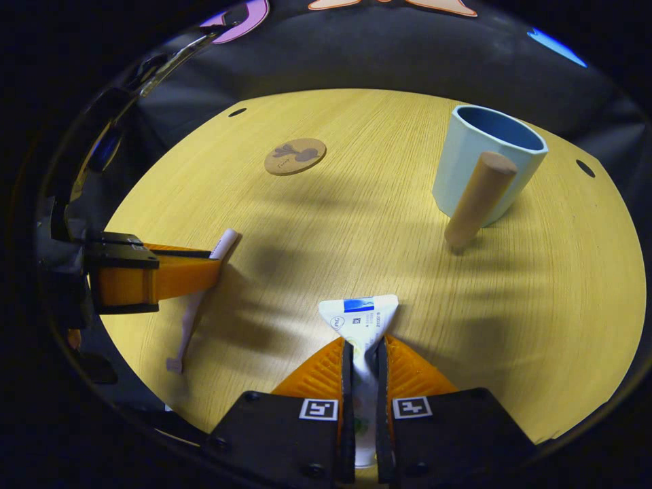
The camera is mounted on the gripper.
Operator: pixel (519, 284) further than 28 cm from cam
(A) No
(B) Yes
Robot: A
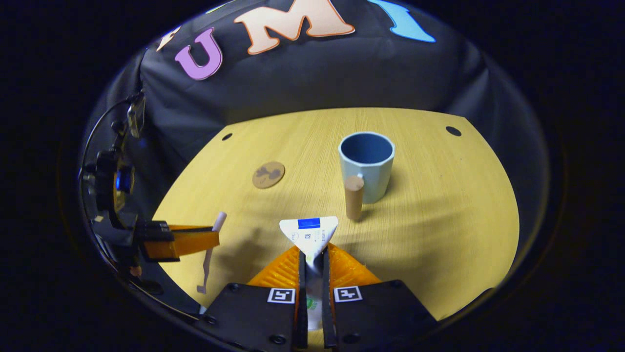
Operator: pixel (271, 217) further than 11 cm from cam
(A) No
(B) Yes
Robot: B
